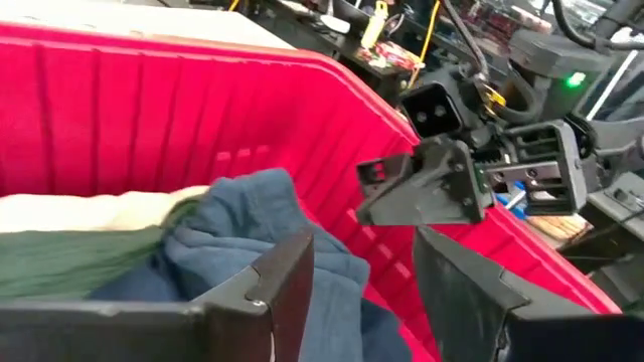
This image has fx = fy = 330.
**Which one is more distant from the lens: the spot at pixel <136, 167> or the spot at pixel <20, 48>?**
Given the spot at pixel <136, 167> and the spot at pixel <20, 48>, the farther one from the lens is the spot at pixel <136, 167>.

**Which one is more distant from the lens: the spot at pixel <263, 35> or the spot at pixel <183, 222>?**
Given the spot at pixel <263, 35> and the spot at pixel <183, 222>, the farther one from the lens is the spot at pixel <263, 35>.

**Which one is more distant from the lens: the spot at pixel <551, 89> or the spot at pixel <208, 283>?**
Given the spot at pixel <551, 89> and the spot at pixel <208, 283>, the farther one from the lens is the spot at pixel <551, 89>.

